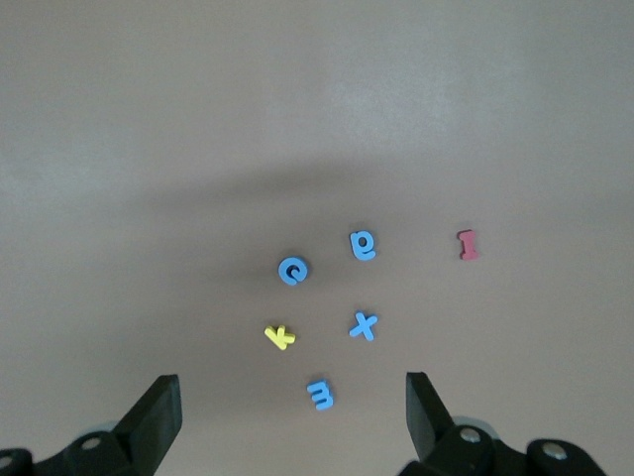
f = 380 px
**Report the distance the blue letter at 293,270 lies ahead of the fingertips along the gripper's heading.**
27.2 cm

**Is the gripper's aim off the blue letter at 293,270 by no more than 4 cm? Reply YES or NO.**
YES

